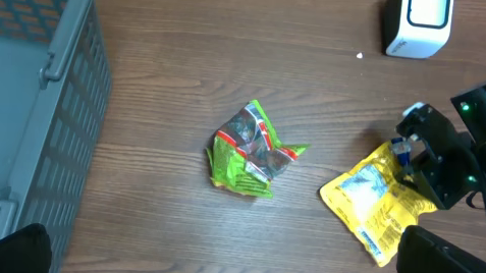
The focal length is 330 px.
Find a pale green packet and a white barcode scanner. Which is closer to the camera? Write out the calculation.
Pale green packet: at (251, 157), depth: about 48.3 cm
White barcode scanner: at (418, 12), depth: about 54.5 cm
Compare the depths: 48.3 < 54.5
Closer: pale green packet
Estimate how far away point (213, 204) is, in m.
0.500
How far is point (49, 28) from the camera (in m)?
0.477
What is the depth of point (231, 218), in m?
0.496
